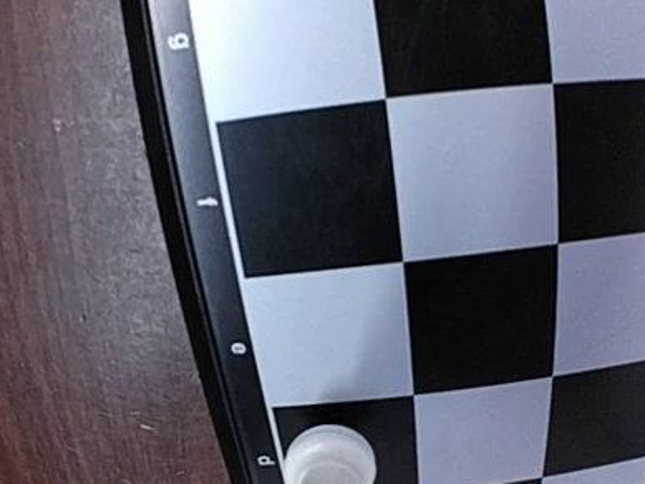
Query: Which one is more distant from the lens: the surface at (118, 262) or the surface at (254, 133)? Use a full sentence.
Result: Measured from the camera, the farther of the surface at (118, 262) and the surface at (254, 133) is the surface at (118, 262).
